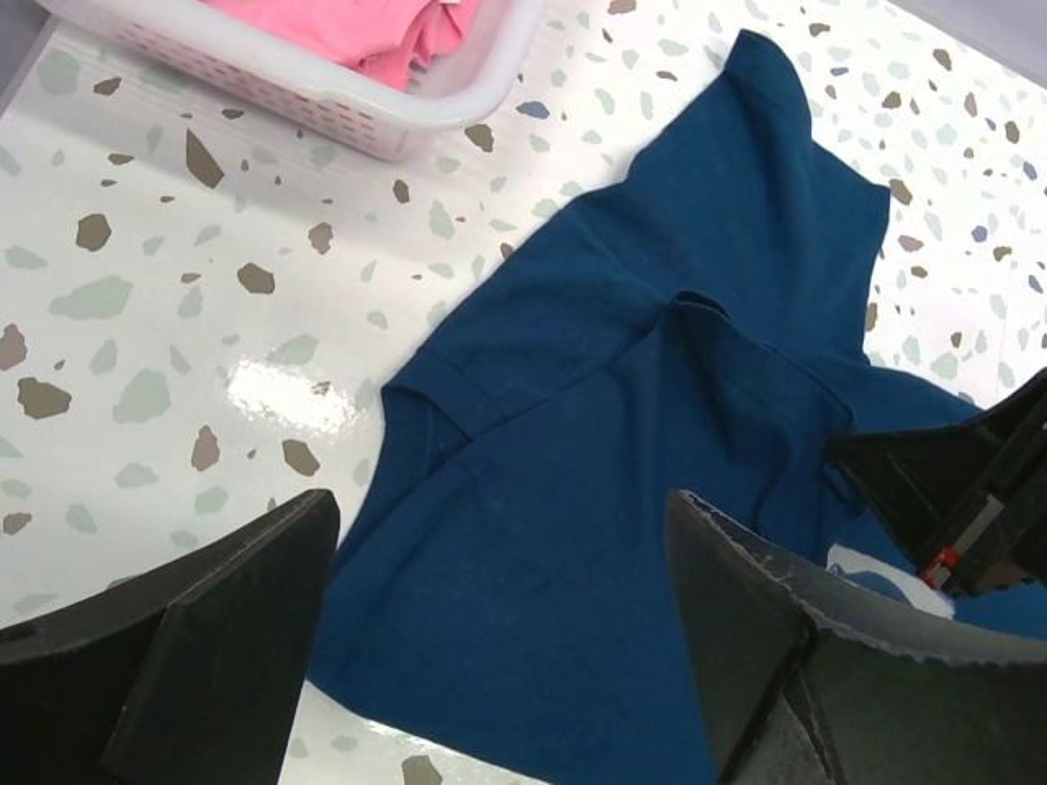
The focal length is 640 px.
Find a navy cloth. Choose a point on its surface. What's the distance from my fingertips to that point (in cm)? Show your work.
Where the fingertips would meet: at (498, 503), depth: about 14.8 cm
Navy cloth: at (663, 344), depth: about 36.2 cm
Forward = object depth - fingertip depth = 36.2 - 14.8 = 21.4 cm
Right of the fingertips: about 8.1 cm
Down from the fingertips: about -5.5 cm
Distance = sqrt(forward^2 + right^2 + down^2) = sqrt(21.4^2 + 8.1^2 + (-5.5)^2) = 23.5 cm
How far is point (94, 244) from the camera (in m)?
0.30
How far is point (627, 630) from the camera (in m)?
0.33
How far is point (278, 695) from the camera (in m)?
0.11
